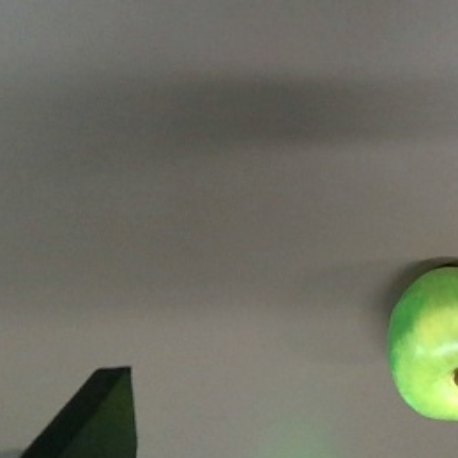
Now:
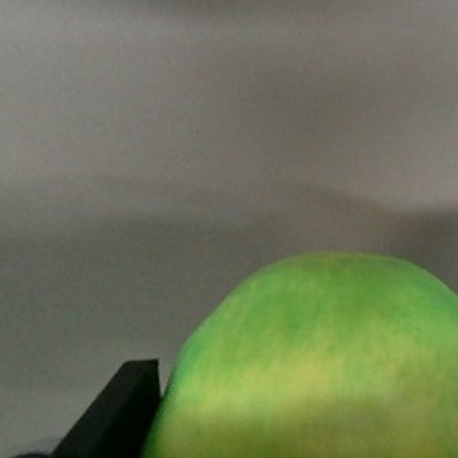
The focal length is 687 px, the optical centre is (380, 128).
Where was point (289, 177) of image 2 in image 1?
[441, 201]
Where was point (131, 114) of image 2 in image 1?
[363, 176]
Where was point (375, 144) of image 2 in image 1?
out of view
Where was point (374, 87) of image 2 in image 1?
out of view
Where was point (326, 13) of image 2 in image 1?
out of view
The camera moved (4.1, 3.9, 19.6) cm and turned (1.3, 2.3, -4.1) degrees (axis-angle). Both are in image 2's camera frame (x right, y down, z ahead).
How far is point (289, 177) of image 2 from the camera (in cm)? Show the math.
Match in image 1: (441, 201)
Lens distortion: small
With the camera's turn undone = (441, 201) rotated by (-1.3, -2.3, 4.1) degrees = (408, 220)
Parallax in x = 408 − 289 = 119 px
Pixels from centre = 408 − 380 = 28 px
Depth = (focal length × move right − pixels from centre × move ahead) ÷ parallax = (687 × 4.1 − 28 × 19.6) ÷ 119 = (2816.7 − 548.8) ÷ 119 = 2267.9 ÷ 119 = 19.1 cm
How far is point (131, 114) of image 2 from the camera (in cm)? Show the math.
Match in image 1: (363, 176)
Lens distortion: small
With the camera's turn undone = (363, 176) rotated by (-1.3, -2.3, 4.1) degrees = (331, 189)
Parallax in x = 331 − 131 = 200 px
Pixels from centre = 331 − 380 = -49 px
Depth = (focal length × move right − pixels from centre × move ahead) ÷ parallax = (687 × 4.1 − (-49) × 19.6) ÷ 200 = (2816.7 − (-960.4)) ÷ 200 = 3777.1 ÷ 200 = 18.9 cm
